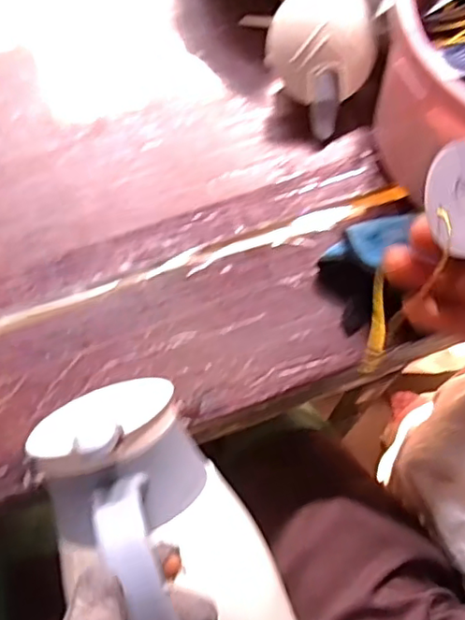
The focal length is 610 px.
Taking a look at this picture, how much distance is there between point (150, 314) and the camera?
1.502ft

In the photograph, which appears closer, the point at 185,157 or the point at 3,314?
the point at 3,314

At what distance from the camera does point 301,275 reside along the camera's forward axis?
0.480 m

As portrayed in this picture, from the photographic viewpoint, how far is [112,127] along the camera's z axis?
0.532 meters

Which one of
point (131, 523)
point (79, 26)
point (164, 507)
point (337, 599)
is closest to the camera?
point (131, 523)

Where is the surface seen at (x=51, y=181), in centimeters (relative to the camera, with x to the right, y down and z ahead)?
(-14.6, -10.2, 50.6)

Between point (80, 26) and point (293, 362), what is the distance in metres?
0.373

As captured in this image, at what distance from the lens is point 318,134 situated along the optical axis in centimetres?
52.8

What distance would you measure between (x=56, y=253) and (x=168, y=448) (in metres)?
0.198

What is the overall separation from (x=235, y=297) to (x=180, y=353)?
0.060m

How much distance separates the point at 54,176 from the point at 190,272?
139 millimetres

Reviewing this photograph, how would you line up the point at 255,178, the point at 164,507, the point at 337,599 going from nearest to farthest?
the point at 164,507, the point at 337,599, the point at 255,178

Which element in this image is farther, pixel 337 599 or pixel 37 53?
pixel 37 53

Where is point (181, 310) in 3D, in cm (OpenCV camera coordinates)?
(-3.8, 0.1, 45.9)

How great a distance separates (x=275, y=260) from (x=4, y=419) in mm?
236

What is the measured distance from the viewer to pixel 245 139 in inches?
21.03

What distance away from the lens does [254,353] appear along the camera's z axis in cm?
44.7

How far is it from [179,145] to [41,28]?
7.10 inches

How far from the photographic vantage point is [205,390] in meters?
0.434

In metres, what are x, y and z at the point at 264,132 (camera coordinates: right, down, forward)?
(0.028, -0.151, 0.535)

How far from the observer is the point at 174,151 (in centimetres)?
52.7

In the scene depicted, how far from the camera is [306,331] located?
45.6 cm

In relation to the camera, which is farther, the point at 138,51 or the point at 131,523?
the point at 138,51
